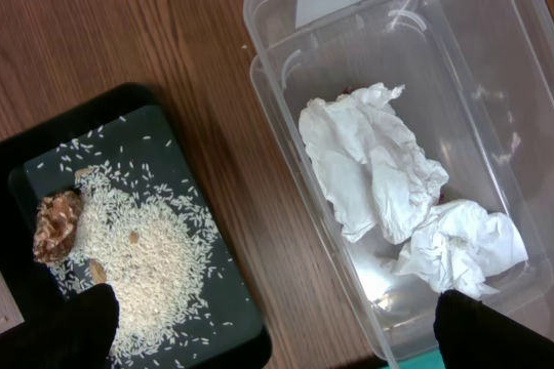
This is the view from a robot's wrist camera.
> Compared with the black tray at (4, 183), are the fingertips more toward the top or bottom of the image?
bottom
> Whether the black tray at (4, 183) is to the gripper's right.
no
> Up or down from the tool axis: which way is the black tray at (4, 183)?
down
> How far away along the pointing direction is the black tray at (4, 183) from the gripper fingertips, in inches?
roughly 8.2 inches
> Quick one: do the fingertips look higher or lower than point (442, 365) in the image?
higher
